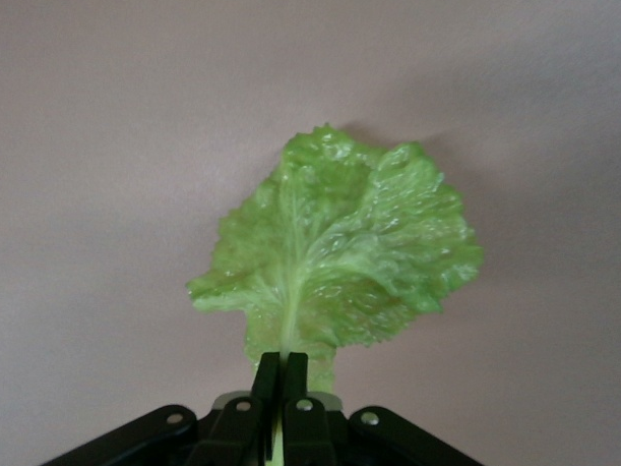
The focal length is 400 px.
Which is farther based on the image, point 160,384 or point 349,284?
point 160,384

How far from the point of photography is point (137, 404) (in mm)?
306

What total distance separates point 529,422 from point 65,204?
35.1cm

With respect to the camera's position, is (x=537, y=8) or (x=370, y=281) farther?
(x=537, y=8)

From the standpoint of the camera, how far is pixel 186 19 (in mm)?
234

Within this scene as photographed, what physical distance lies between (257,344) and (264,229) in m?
0.053

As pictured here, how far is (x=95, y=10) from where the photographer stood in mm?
241

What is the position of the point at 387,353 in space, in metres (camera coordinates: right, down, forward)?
(0.052, 0.081, 0.262)

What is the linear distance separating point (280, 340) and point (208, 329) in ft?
0.449

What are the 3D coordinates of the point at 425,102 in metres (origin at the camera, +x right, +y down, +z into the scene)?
(0.065, -0.074, 0.224)

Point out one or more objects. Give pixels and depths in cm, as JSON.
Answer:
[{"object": "leaf", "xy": [335, 252], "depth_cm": 17.0}]

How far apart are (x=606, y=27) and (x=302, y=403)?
0.234 m

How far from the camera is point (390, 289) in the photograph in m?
0.170

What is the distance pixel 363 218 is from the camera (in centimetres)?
17.2

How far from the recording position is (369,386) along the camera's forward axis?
270 mm

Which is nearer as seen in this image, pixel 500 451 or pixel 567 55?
pixel 567 55

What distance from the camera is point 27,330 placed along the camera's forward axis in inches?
12.08

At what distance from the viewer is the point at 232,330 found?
0.277 meters
